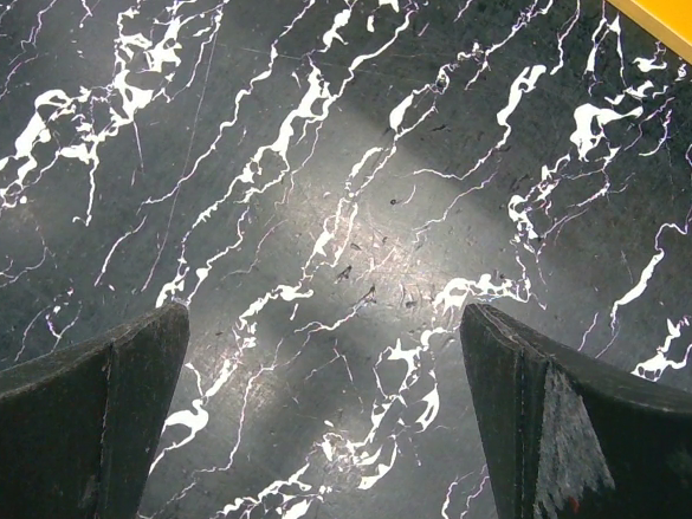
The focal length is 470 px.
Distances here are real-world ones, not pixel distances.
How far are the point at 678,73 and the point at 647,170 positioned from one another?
0.07 meters

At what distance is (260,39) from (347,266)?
0.531 ft

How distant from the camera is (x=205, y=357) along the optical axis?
0.29 metres

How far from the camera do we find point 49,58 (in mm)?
302

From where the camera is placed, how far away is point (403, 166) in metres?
0.31

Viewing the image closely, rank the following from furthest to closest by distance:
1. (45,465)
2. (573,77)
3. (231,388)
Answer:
(573,77), (231,388), (45,465)

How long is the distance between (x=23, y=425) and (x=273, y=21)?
0.992ft

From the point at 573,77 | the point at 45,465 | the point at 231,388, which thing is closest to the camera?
the point at 45,465

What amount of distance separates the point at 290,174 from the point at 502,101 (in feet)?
0.50

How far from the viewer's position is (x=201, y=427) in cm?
29.2

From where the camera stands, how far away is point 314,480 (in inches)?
11.54

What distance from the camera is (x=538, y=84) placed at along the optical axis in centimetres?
31.6

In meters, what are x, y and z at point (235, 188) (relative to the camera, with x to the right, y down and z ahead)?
(-0.071, -0.046, 0.302)

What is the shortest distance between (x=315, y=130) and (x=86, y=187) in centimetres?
15.1

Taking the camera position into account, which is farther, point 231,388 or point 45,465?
point 231,388

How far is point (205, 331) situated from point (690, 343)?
0.32m

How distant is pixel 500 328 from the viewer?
0.12m

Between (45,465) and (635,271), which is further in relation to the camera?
(635,271)

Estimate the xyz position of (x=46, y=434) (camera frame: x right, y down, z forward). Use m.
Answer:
(-0.049, 0.029, 0.076)

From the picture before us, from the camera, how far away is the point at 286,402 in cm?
29.5

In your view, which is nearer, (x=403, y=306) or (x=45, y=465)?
(x=45, y=465)

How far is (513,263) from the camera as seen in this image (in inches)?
12.09

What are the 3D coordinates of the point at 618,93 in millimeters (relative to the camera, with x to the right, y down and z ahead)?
(189, -115, 318)
